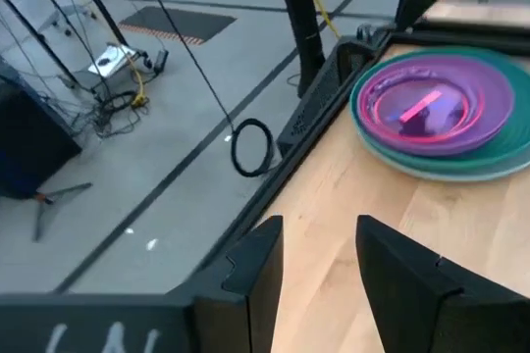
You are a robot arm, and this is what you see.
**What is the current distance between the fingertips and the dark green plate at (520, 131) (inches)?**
15.3

